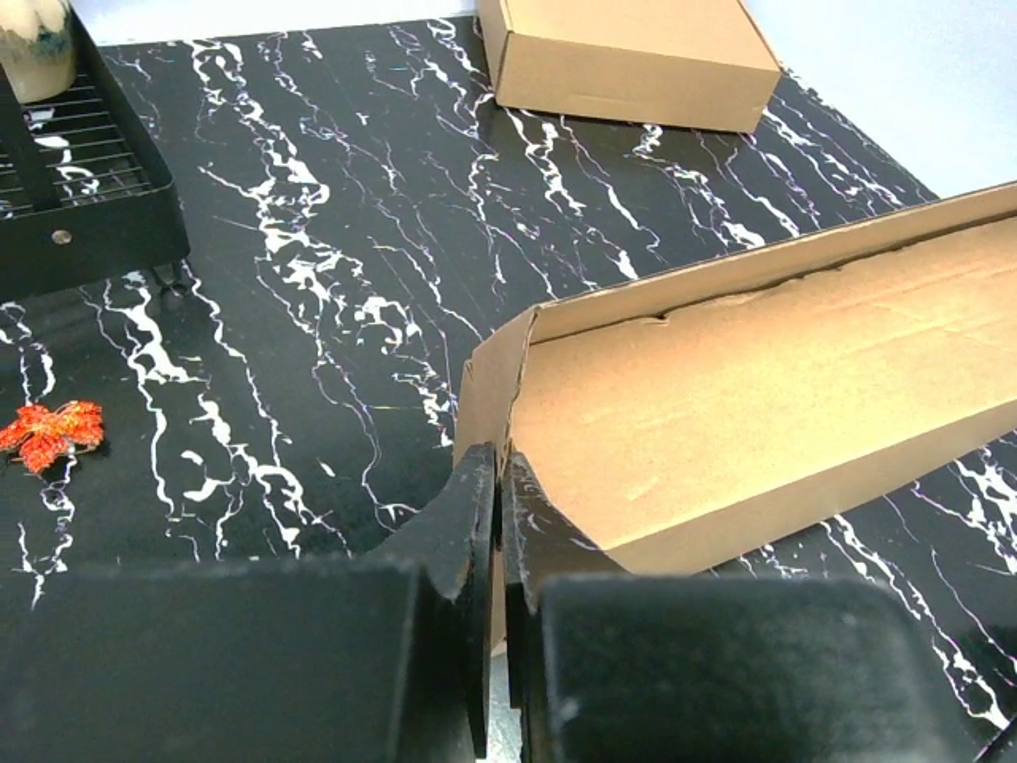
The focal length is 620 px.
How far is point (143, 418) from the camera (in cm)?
32.7
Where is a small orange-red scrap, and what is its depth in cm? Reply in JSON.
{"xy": [43, 436], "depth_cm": 30.3}
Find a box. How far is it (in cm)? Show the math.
Location: (665, 62)
Edge pixels: (488, 65), (777, 65)
Size in the image = 777 - 488 = 289 px
Real size ~ 26.3 cm
Distance from the camera = focal length * real size / size in the image = 620 * 26.3 / 289 = 56.4 cm
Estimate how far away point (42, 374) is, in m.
0.329
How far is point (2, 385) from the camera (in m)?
0.322
